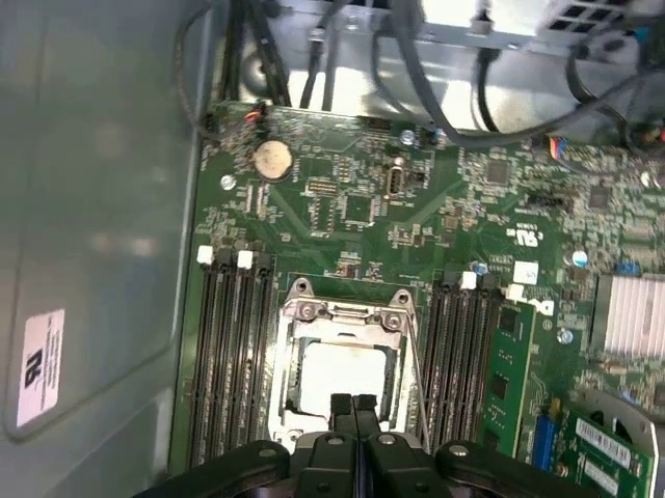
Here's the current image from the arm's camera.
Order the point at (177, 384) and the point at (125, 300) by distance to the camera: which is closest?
the point at (125, 300)
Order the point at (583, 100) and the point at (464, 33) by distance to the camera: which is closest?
the point at (464, 33)
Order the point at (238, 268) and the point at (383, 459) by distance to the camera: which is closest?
the point at (383, 459)
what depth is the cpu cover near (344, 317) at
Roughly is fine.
approximately 22 cm
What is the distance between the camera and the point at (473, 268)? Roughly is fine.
approximately 23 cm
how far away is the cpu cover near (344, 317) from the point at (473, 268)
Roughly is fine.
approximately 8 cm
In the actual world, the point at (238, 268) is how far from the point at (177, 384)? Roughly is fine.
approximately 8 cm
